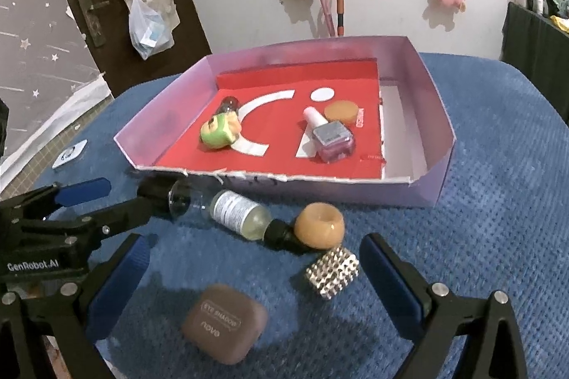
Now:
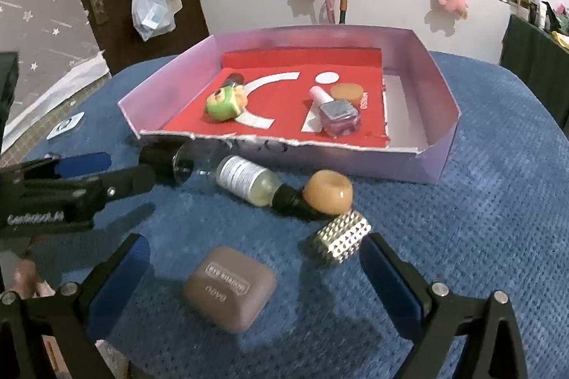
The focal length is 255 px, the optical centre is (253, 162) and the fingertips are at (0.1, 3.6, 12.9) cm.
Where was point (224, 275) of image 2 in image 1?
[218, 312]
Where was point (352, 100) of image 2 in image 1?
[347, 120]
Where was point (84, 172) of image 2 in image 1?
[84, 200]
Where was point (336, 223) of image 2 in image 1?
[325, 259]
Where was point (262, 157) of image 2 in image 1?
[255, 189]
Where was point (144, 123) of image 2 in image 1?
[141, 156]
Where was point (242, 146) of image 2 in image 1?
[234, 182]
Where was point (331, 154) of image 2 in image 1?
[322, 186]
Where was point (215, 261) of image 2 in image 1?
[209, 298]
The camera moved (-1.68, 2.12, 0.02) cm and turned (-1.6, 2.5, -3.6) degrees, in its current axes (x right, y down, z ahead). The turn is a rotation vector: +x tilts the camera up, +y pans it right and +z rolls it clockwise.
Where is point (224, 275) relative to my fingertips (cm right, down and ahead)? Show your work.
Same point in image 1: (218, 312)
Lens distortion: too large to triangulate
Estimated depth ≈ 14.0 cm
Right of the camera ≈ -1.7 cm
Down from the camera ≈ 6.7 cm
From the fingertips = (right, down, depth) - fingertips = (-1.7, 6.7, 14.0) - (0.1, 3.6, 12.9) = (-1.8, 3.1, 1.1) cm
Is that point where the fingertips would close? no
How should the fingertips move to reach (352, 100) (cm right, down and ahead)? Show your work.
Same point in image 1: (347, 120)
Lens distortion: too large to triangulate
Estimated depth ≈ 25.0 cm
Right of the camera ≈ 10.5 cm
Down from the camera ≈ -6.6 cm
From the fingertips = (right, down, depth) - fingertips = (10.5, -6.6, 25.0) - (0.1, 3.6, 12.9) = (10.4, -10.2, 12.1) cm
Is that point where the fingertips would close? no
